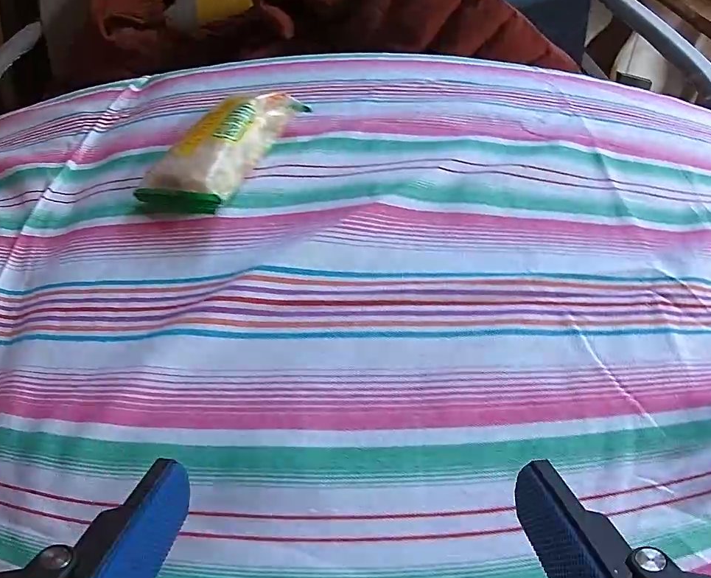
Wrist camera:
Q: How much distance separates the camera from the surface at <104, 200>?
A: 0.234m
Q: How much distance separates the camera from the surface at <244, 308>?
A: 0.185m
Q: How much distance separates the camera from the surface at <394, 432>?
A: 0.155m
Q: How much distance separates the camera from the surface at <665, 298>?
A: 0.192m
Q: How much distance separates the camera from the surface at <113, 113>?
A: 0.305m
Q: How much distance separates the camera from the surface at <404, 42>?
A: 0.441m
